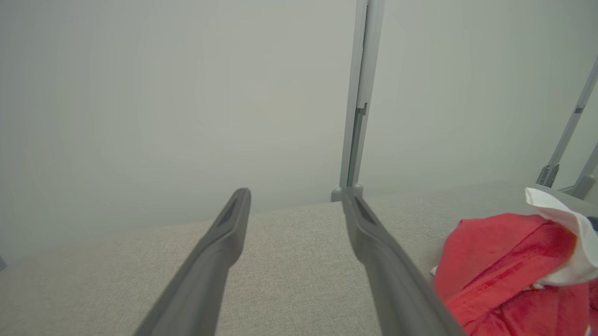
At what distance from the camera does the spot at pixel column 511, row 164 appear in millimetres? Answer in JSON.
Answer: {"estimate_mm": 936}
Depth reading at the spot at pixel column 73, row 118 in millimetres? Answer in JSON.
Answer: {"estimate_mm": 476}
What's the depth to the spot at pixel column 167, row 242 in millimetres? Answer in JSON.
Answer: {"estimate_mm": 336}
